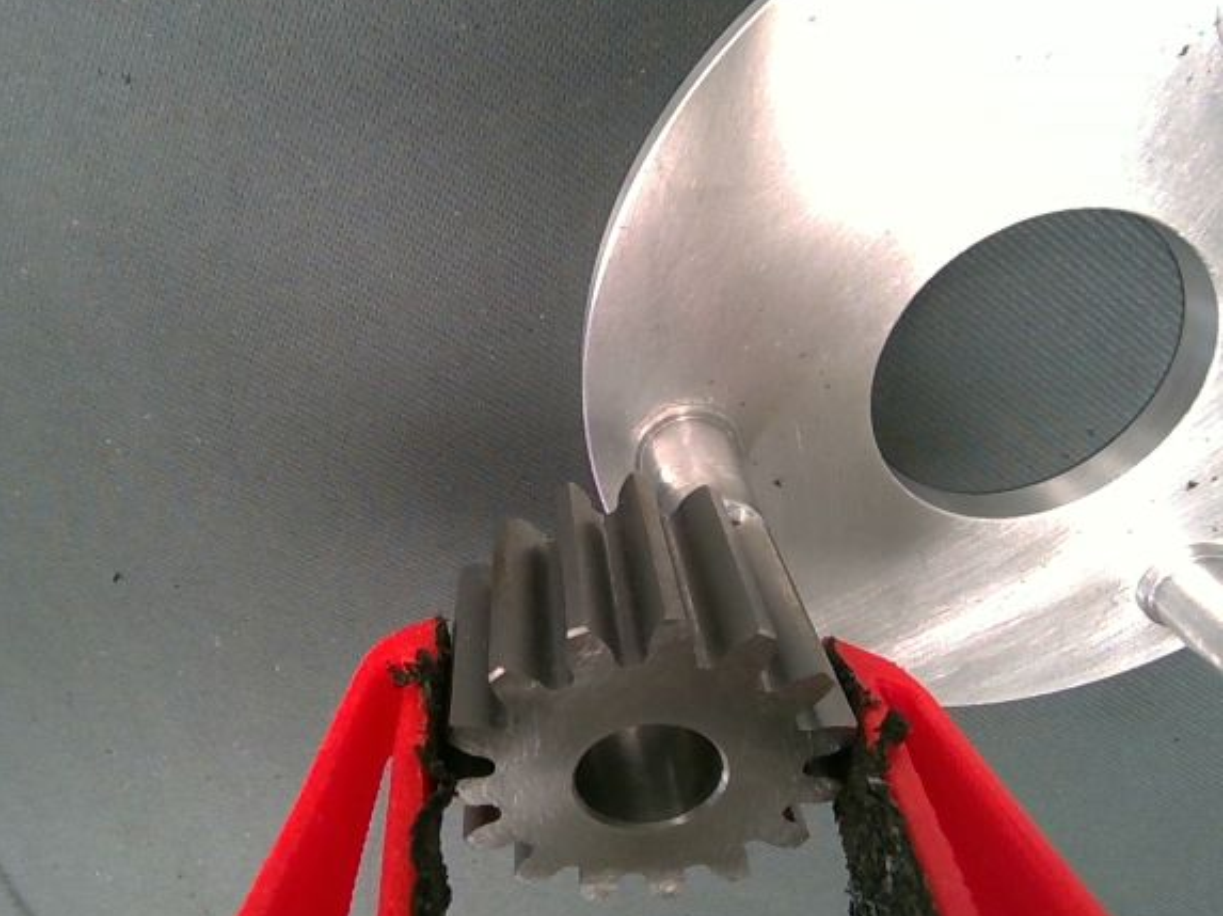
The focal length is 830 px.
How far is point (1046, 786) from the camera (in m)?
0.177
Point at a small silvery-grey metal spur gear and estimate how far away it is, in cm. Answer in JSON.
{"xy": [647, 695], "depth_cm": 7.6}
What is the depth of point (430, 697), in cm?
8.1
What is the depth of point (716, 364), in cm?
12.1
